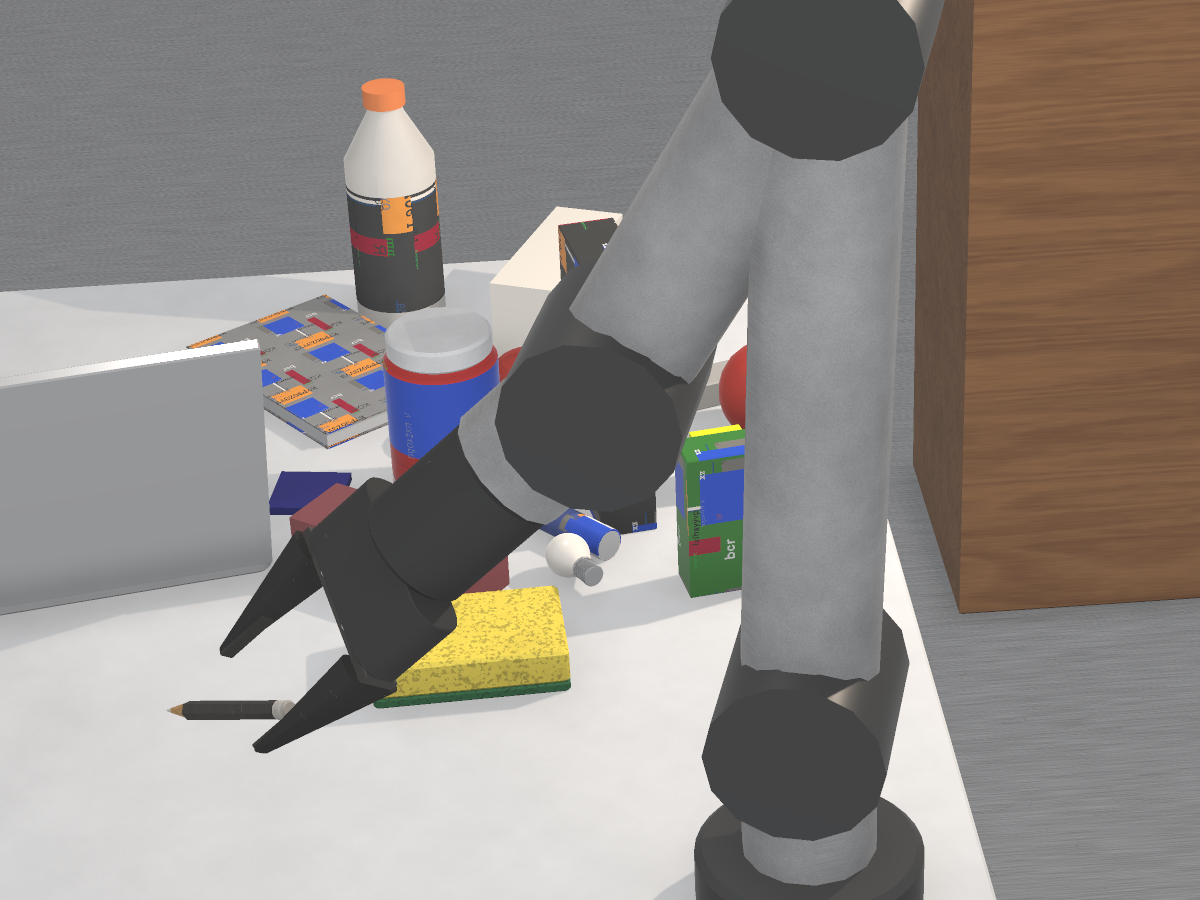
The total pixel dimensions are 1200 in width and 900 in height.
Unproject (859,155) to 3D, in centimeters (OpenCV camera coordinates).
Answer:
(11.1, -12.6, 119.9)

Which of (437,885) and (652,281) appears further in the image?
(437,885)

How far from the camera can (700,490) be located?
1658 mm

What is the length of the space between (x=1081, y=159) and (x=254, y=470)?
1.47m

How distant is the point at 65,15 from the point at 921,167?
7.414 feet

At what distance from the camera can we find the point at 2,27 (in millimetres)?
4980

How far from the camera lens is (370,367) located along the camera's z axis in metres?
1.95

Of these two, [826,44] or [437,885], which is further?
[437,885]

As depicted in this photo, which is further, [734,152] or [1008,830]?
[1008,830]

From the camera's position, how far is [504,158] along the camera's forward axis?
437.6 centimetres

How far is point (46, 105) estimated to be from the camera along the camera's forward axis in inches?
183.04

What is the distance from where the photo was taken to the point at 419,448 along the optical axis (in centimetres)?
176.5

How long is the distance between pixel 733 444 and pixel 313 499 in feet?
0.99

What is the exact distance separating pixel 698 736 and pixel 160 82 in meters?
3.34

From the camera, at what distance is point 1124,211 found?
9.670 feet

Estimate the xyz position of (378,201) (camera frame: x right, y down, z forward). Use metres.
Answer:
(-0.156, -0.175, 1.972)

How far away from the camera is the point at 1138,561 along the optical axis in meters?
3.16
